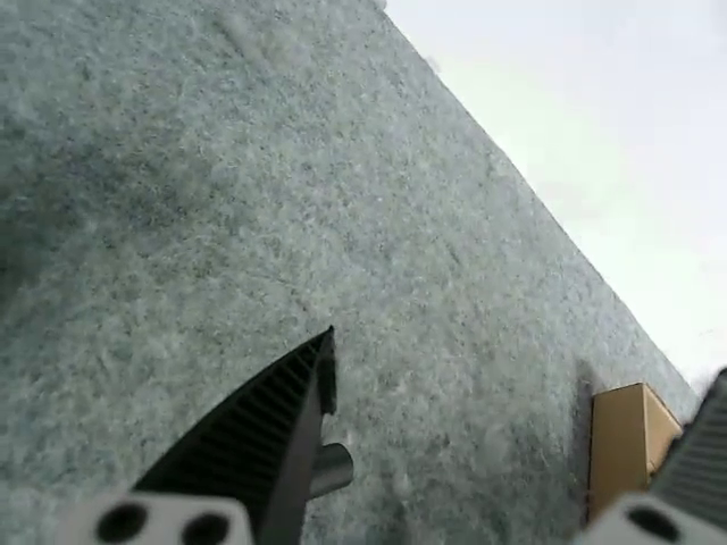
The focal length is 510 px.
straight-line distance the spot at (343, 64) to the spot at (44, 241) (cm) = 23.2
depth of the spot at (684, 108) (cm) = 40.1
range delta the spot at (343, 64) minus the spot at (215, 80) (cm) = 8.7
